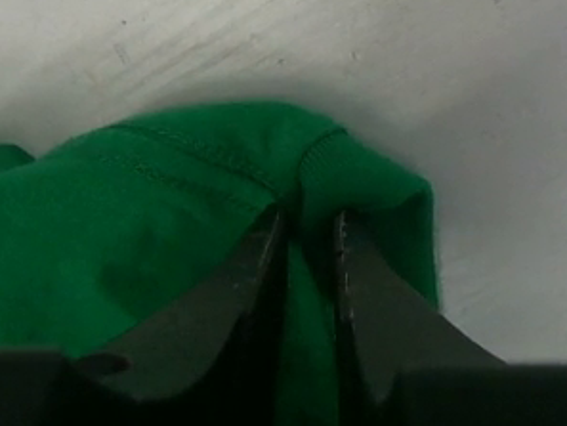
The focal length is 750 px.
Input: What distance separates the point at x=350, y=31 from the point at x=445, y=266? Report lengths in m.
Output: about 0.053 meters
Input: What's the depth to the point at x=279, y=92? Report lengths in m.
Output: about 0.155 meters
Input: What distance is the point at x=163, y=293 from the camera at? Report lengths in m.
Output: about 0.145 meters
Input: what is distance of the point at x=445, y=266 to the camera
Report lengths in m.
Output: about 0.158 meters
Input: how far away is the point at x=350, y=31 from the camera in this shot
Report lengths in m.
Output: about 0.145 meters
